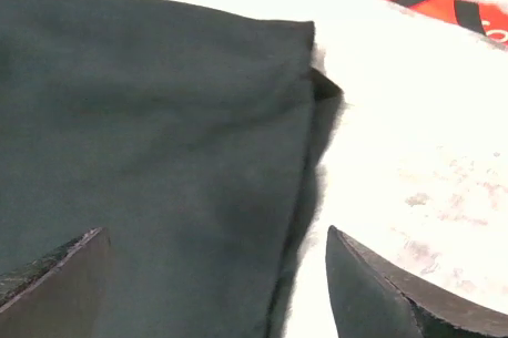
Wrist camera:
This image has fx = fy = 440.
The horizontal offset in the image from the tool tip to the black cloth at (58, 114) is 9 cm to the left.
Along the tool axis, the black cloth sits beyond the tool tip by 9 cm.
